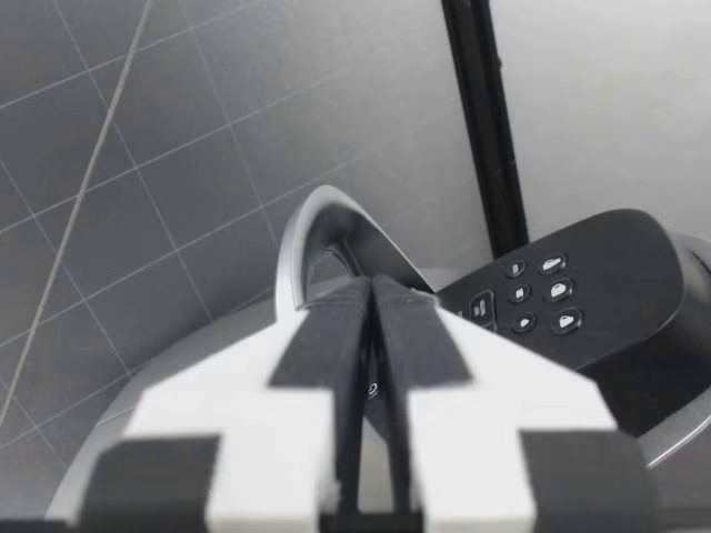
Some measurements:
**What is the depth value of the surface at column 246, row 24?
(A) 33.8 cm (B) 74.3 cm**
(A) 33.8 cm

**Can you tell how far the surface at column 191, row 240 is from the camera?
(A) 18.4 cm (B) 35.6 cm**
(B) 35.6 cm

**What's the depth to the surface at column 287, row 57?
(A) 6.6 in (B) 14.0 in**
(B) 14.0 in

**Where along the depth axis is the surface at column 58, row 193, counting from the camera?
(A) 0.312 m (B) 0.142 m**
(A) 0.312 m

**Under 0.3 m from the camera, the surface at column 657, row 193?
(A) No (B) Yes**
(A) No

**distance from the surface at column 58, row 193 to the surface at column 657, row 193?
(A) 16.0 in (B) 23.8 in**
(A) 16.0 in

